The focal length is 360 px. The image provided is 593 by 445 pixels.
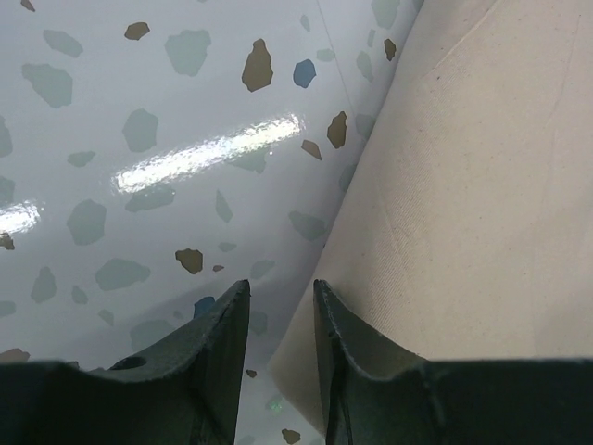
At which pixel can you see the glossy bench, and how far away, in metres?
(112, 233), 0.155 metres

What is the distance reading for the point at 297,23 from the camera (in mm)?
187

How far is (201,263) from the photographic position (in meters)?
0.17

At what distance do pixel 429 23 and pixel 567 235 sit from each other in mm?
119

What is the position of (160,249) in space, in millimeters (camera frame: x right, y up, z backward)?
(-64, -11, -163)

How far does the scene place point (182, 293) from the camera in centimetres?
16.7

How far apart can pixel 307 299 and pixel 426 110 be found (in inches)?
3.73

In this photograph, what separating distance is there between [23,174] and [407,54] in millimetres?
173

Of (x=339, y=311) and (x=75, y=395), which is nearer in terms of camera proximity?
(x=75, y=395)

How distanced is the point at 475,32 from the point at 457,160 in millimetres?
58

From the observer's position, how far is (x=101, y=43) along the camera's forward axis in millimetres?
151

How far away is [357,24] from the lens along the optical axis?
20.2 centimetres

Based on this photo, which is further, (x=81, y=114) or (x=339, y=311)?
(x=81, y=114)

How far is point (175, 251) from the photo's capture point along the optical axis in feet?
0.54

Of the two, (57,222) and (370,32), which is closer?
(57,222)

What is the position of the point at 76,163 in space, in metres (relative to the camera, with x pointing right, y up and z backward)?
(-0.094, 0.026, -0.149)

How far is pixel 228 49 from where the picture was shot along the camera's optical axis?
0.17 m

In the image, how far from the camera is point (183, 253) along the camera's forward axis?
0.549 feet
